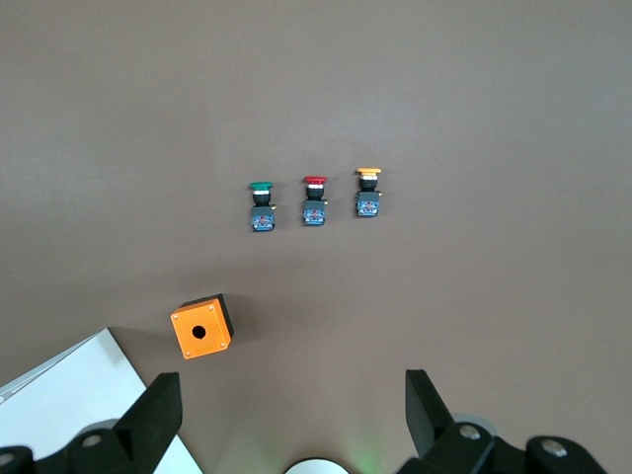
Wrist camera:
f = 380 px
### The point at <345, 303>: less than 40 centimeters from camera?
no

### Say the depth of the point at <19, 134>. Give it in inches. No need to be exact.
Roughly 24 inches from the viewpoint.

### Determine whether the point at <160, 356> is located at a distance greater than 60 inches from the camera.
no

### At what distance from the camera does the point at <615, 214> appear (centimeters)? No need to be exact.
66 centimeters from the camera.

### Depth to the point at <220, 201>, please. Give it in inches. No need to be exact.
Looks like 25 inches.

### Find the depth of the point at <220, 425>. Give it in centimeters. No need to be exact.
Roughly 70 centimeters.

